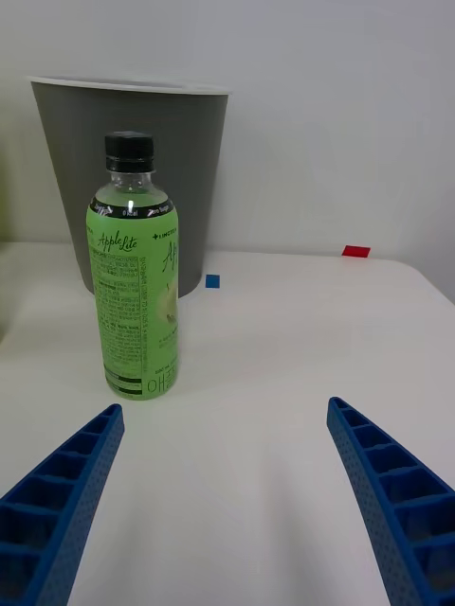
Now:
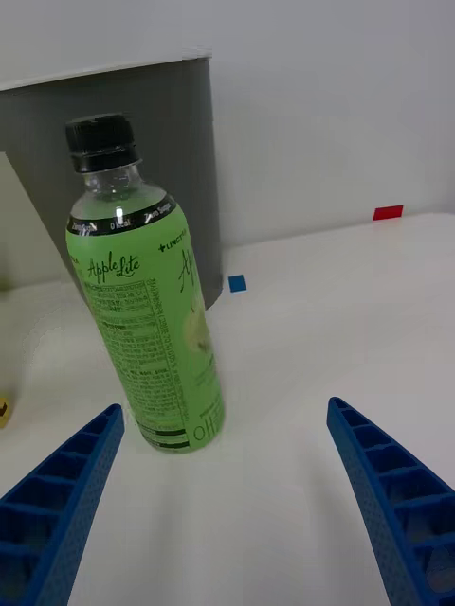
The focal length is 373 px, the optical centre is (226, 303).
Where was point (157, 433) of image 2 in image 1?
[119, 378]
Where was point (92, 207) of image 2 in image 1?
[111, 196]
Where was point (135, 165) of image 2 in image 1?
[149, 173]
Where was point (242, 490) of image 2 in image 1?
[174, 434]
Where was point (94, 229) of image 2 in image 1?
[109, 212]
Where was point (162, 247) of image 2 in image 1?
[156, 236]
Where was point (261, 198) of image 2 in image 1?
[251, 213]
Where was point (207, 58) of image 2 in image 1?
[226, 95]
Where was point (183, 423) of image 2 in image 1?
[141, 374]
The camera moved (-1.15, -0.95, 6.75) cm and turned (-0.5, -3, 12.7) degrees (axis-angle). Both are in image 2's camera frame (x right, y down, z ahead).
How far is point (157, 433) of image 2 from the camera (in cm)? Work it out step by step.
Match in image 1: (119, 378)
Lens distortion: small
Corrected for the turn = (119, 378) rotated by (0.5, 3, -12.7) degrees = (158, 393)
Parallax in y = 393 - 433 = -40 px
Pixels from centre = 393 - 303 = 90 px
Depth = (focal length * move down - pixels from centre * move ahead) / parallax = (373 * (-0.95) - 90 * 6.75) / (-40) = (-354.35 - 607.5) / (-40) = -961.85 / (-40) = 24.0 cm
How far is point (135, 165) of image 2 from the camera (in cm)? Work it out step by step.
Match in image 1: (149, 173)
Lens distortion: small
Corrected for the turn = (149, 173) rotated by (0.5, 3, -12.7) degrees = (142, 189)
Parallax in y = 189 - 165 = 24 px
Pixels from centre = 189 - 303 = -114 px
Depth = (focal length * move down - pixels from centre * move ahead) / parallax = (373 * (-0.95) - (-114) * 6.75) / 24 = (-354.35 - (-769.5)) / 24 = 415.15 / 24 = 17.3 cm
